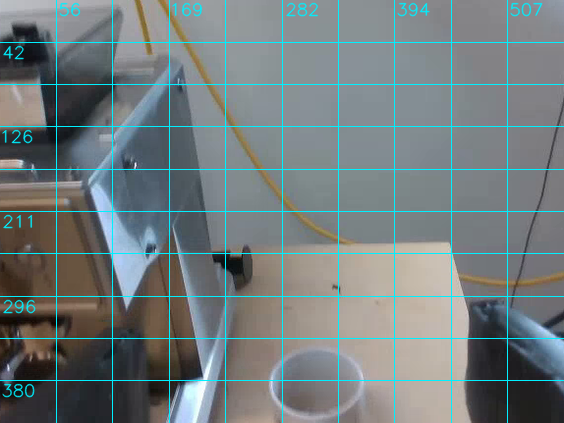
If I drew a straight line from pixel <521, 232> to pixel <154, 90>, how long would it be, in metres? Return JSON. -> {"result_m": 1.16}
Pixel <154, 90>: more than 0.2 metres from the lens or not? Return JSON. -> {"result": true}
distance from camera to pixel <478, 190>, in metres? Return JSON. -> {"result_m": 1.39}
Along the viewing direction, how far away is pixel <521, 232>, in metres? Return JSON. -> {"result_m": 1.43}
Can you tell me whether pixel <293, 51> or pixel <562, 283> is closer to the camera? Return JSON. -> {"result": "pixel <293, 51>"}
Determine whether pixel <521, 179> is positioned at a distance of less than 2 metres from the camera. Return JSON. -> {"result": true}
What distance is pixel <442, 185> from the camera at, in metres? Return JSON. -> {"result_m": 1.39}
